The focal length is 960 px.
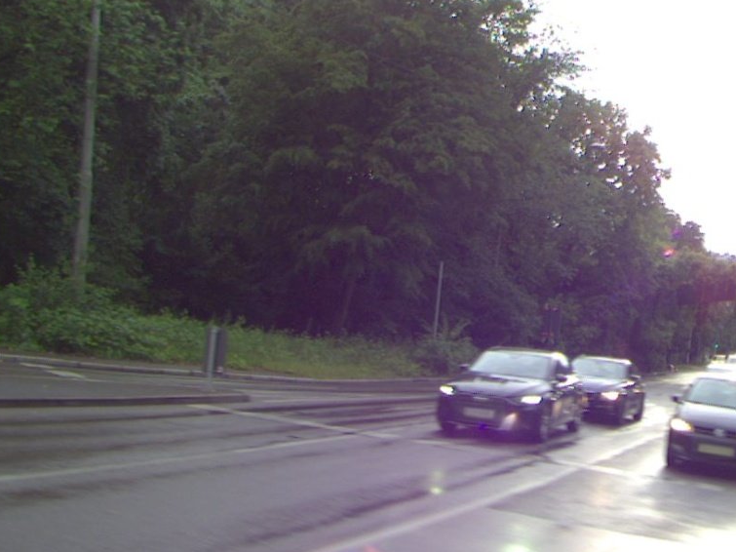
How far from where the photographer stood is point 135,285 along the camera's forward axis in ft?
111

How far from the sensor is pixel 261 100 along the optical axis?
4012 cm

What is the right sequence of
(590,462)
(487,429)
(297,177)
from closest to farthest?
(590,462)
(487,429)
(297,177)

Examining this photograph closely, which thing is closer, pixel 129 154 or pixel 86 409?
pixel 86 409

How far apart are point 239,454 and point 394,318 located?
33886 mm

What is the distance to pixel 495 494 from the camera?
993cm

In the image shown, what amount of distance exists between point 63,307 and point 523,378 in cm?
1221

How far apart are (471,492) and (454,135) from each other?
2677cm

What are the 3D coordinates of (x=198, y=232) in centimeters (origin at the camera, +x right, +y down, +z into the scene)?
(-712, -177, 4477)

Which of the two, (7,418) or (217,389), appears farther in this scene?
(217,389)

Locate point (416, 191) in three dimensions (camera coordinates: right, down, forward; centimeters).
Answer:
(184, -292, 3530)

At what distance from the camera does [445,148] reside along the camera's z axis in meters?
35.6

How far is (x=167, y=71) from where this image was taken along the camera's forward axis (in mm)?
30310

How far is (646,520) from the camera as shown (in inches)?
361

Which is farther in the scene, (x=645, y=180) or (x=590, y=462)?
(x=645, y=180)

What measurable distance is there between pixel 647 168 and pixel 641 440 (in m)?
48.8

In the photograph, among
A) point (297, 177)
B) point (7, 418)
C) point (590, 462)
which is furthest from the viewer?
point (297, 177)

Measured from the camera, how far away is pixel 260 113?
132 ft

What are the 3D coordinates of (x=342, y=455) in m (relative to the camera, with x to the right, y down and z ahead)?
(-0.28, 2.09, 11.83)

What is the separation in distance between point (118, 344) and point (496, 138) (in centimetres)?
1919

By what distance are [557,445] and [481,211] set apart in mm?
24560

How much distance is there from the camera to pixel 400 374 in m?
32.7

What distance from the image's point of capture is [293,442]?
12.6 metres
